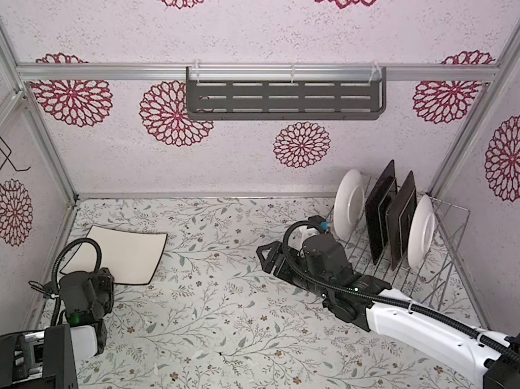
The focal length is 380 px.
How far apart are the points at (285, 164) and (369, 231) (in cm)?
37.2
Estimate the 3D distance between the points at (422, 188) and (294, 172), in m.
0.432
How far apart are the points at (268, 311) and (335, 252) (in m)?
0.401
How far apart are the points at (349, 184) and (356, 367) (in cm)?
46.5
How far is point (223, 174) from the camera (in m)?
1.228
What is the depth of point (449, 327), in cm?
50.8
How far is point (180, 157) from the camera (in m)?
1.168
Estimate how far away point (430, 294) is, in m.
0.943
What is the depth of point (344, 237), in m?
1.102
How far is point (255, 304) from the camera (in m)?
0.991
